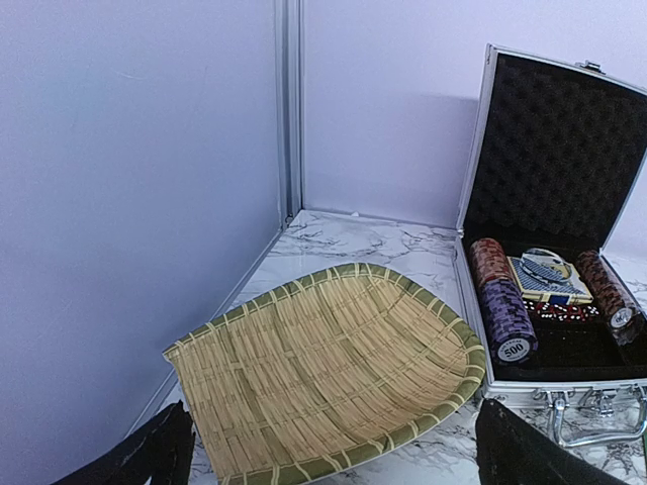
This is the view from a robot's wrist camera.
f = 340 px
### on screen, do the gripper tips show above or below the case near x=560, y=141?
Below.

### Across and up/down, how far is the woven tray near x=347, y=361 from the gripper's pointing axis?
Right: 0.012 meters / down: 0.097 meters.

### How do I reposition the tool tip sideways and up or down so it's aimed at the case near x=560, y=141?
Right: 0.230 meters / up: 0.070 meters.

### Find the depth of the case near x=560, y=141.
0.277 meters.

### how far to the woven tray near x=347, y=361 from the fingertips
0.165 meters.

